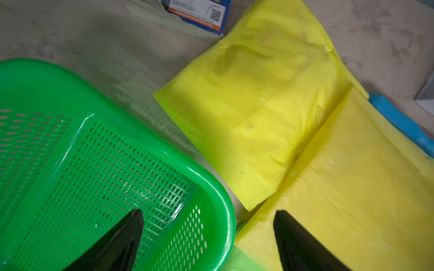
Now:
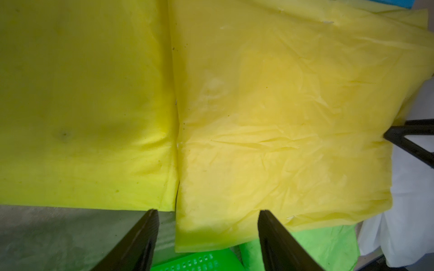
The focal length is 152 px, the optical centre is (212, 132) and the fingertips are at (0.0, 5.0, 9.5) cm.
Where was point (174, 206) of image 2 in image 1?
[256, 208]
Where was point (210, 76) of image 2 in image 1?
[340, 152]
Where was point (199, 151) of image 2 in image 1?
[304, 186]
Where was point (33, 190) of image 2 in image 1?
[212, 140]
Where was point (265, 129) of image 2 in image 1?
[348, 204]
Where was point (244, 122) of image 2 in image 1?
[339, 190]
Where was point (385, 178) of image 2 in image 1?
out of view
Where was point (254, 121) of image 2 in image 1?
[345, 194]
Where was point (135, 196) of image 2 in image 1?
[243, 184]
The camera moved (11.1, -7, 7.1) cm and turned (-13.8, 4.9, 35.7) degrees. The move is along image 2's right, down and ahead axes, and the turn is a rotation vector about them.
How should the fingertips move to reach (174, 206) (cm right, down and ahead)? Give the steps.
Same point in image 1: (256, 208)
Lens distortion: small
With the camera's turn undone = (256, 208) rotated by (13.8, -4.9, -35.7) degrees = (263, 136)
Disparity in x = 263 - 174 = 89 px
Pixels from centre = 263 - 212 = 51 px
Depth = (focal length × move right - pixels from centre × move ahead) / disparity = (152 × 11.1 - 51 × 7.1) / 89 = (1687.2 - 362.1) / 89 = 1325.1 / 89 = 14.9 cm
Right of the camera ≈ -3.7 cm
Down from the camera ≈ 6.9 cm
From the fingertips = (right, down, depth) - fingertips = (-3.7, 6.9, 14.9) - (0.0, 5.0, 9.5) = (-3.7, 1.9, 5.4) cm
Between the fingers? no
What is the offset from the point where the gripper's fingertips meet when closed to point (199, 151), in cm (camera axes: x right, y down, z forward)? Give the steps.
Same point in image 1: (304, 186)
Lens distortion: small
With the camera's turn undone = (304, 186) rotated by (13.8, -4.9, -35.7) degrees = (289, 93)
Disparity in x = 289 - 199 = 90 px
Pixels from centre = 289 - 212 = 77 px
Depth = (focal length × move right - pixels from centre × move ahead) / disparity = (152 × 11.1 - 77 × 7.1) / 90 = (1687.2 - 546.7) / 90 = 1140.5 / 90 = 12.7 cm
Right of the camera = (x - centre x) × depth / focal length = (199 - 212) × 12.7 / 152 = -1.1 cm
Down from the camera = (y - centre y) × depth / focal length = (151 - 132) × 12.7 / 152 = 1.6 cm
From the fingertips = (right, down, depth) - fingertips = (-1.1, 1.6, 12.7) - (0.0, 5.0, 9.5) = (-1.1, -3.4, 3.2) cm
Between the fingers? no
